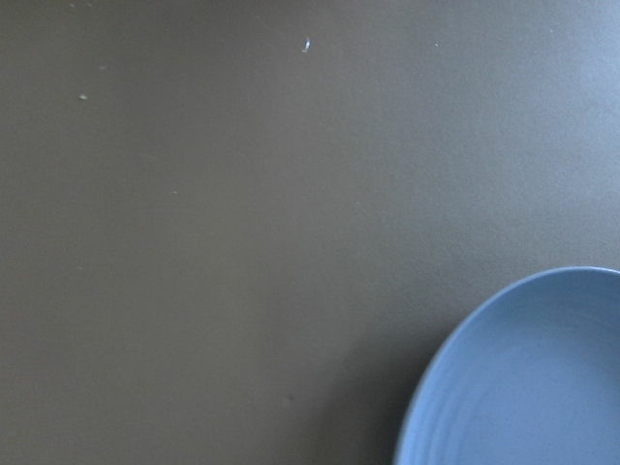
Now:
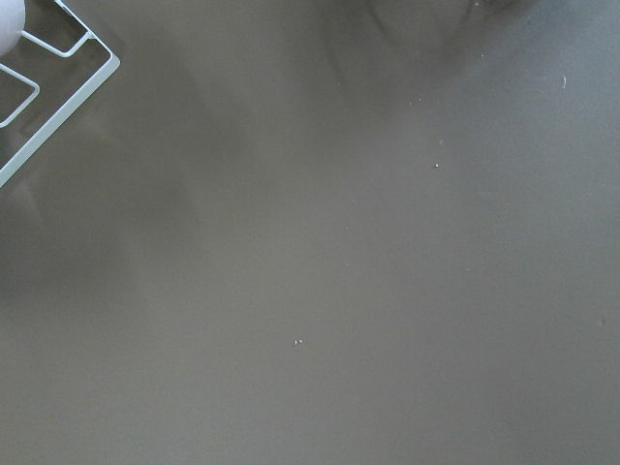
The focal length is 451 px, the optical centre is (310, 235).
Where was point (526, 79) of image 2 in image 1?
[255, 28]
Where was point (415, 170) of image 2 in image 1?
[47, 93]
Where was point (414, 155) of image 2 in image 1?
[53, 73]
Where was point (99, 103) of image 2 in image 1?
out of view
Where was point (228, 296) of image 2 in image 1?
out of view
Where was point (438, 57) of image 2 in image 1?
out of view
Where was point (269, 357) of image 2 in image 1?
out of view
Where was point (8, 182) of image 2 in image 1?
out of view
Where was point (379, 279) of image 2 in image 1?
out of view
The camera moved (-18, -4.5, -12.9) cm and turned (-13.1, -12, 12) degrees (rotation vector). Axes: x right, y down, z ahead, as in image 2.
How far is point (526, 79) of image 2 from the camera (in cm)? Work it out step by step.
Same point in image 1: (255, 28)
Lens distortion: small
Without the rotation = (255, 28) rotated by (13.1, 12, -12) degrees = (289, -100)
Parallax in x = 289 - 526 = -237 px
Pixels from centre = 289 - 310 = -21 px
Depth = (focal length · move right - pixels from centre · move ahead) / parallax = (451 · (-18) - (-21) · (-12.9)) / (-237) = (-8118 - 270.9) / (-237) = -8388.9 / (-237) = 35.4 cm
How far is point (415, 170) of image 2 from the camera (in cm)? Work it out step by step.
Same point in image 1: (47, 93)
Lens distortion: small
Without the rotation = (47, 93) rotated by (13.1, 12, -12) degrees = (112, 41)
Parallax in x = 112 - 415 = -303 px
Pixels from centre = 112 - 310 = -198 px
Depth = (focal length · move right - pixels from centre · move ahead) / parallax = (451 · (-18) - (-198) · (-12.9)) / (-303) = (-8118 - 2554.2) / (-303) = -10672.2 / (-303) = 35.2 cm
